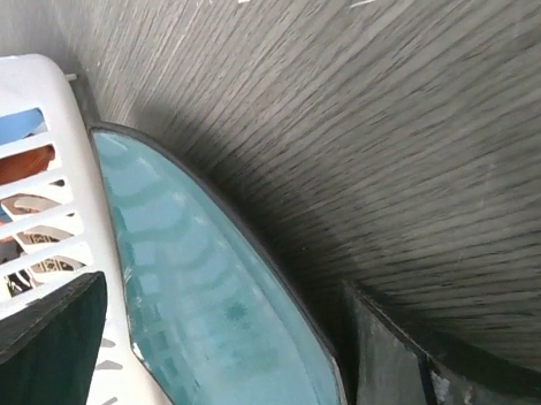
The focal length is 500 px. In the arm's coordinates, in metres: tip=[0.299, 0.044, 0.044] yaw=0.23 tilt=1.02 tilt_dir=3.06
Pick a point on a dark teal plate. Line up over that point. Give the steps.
Dark teal plate: pixel (237, 359)
Going straight down, the gripper lands at: (262, 267)
Offset right in the picture ~ -0.012 m
Offset up in the picture ~ -0.056 m
Picture right, in the arm's axes = (cos(yaw), sin(yaw)) = (cos(0.23), sin(0.23)) = (0.974, 0.228)
Picture up, in the arm's axes = (-sin(yaw), cos(yaw)) = (-0.228, 0.974)
Move = offset right * picture right + offset up * picture up = -0.012 * (0.974, 0.228) + (-0.056) * (-0.228, 0.974) = (0.001, -0.057) m
New position = tip + move = (0.299, 0.044) + (0.001, -0.057) = (0.300, -0.013) m
Length of the move = sqrt(0.001**2 + (-0.057)**2) = 0.057 m
Lined up to begin with (within 0.02 m)? 0.057 >= 0.02, so no
